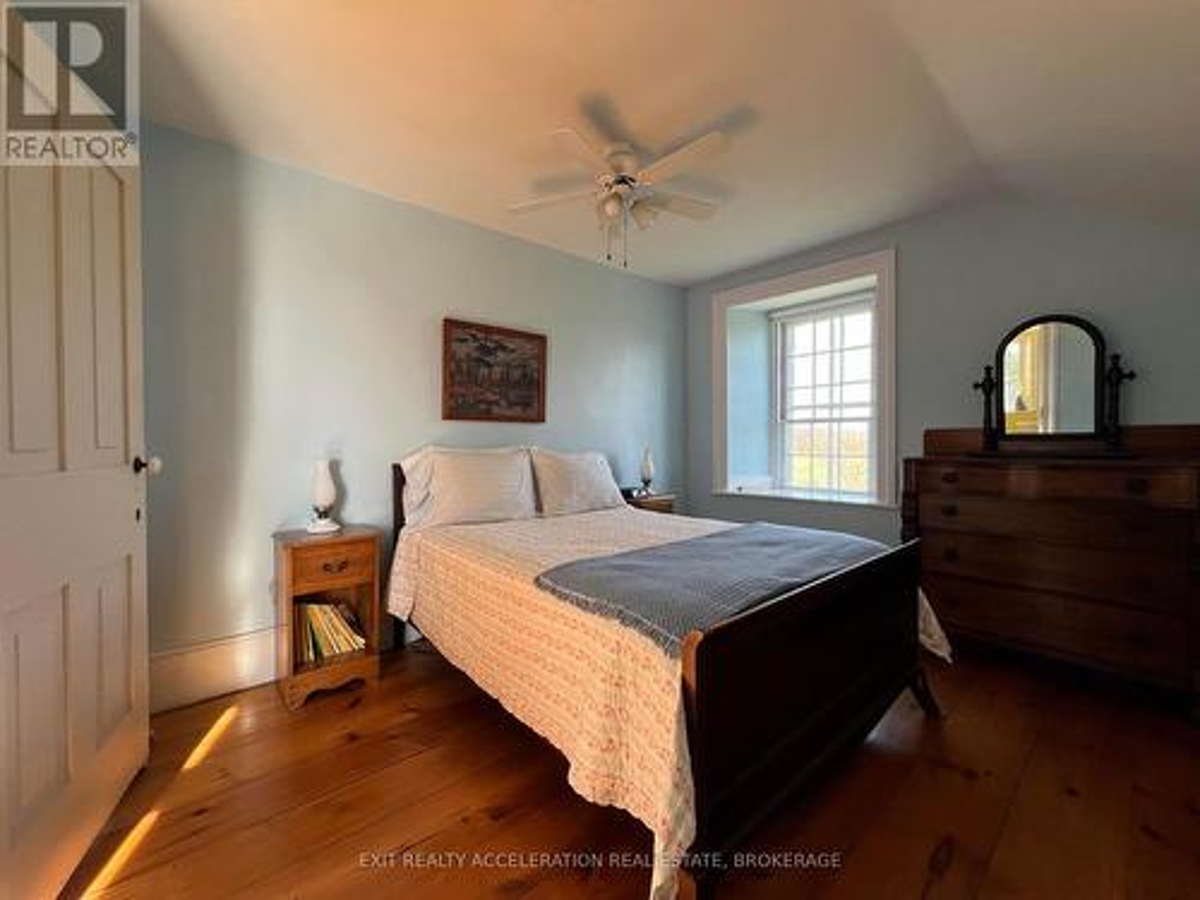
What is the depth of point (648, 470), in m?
3.715
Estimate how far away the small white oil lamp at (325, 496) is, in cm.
238.5
